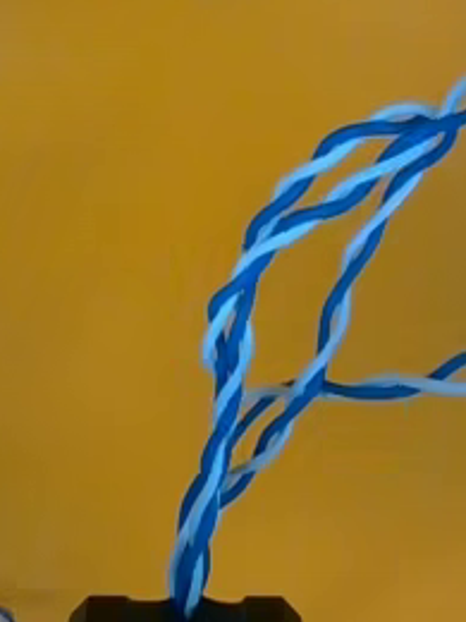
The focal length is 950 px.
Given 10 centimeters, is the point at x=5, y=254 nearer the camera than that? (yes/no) no
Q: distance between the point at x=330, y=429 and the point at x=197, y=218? around 4.7 centimeters
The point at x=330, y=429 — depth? around 17.5 centimeters
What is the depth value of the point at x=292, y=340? around 16.6 centimeters
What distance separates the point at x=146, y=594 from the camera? around 18.9 centimeters
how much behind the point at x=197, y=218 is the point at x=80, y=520 around 2.5 centimeters
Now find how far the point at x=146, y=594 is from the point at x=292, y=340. around 6.0 centimeters
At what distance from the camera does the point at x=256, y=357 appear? around 16.7 centimeters
